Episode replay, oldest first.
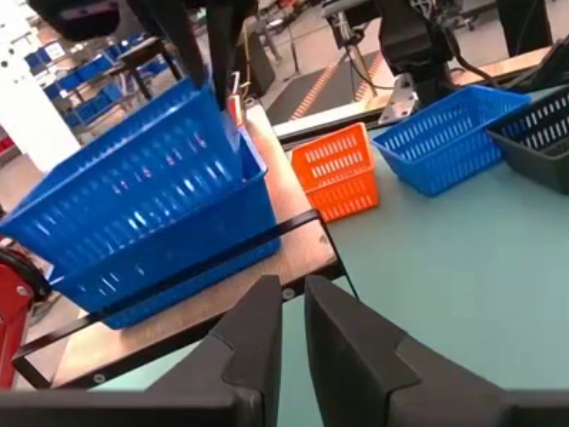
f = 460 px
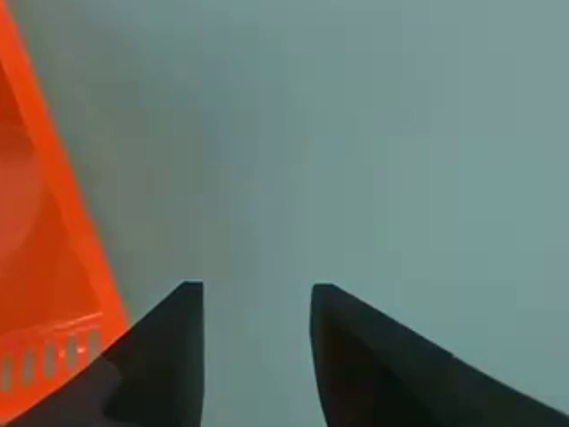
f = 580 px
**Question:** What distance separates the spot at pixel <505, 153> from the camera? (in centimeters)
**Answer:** ~19.1 cm.

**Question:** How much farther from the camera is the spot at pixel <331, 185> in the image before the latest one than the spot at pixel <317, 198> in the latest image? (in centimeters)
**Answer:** 37.0 cm.

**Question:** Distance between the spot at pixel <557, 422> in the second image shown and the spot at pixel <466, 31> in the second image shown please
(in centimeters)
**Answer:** ~13.3 cm.

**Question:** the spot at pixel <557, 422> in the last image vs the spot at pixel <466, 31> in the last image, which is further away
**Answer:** The spot at pixel <466, 31> in the last image.

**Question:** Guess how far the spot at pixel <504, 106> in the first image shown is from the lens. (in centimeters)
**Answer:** ~55.8 cm.

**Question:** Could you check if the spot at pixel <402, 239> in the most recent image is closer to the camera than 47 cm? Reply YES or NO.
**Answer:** YES.

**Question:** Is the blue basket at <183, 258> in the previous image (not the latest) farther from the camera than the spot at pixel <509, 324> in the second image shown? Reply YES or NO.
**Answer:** YES.

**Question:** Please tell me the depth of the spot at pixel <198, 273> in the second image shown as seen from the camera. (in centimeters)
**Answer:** ~18.9 cm.

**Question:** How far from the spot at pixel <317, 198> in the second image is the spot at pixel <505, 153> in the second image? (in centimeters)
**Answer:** ~6.1 cm.

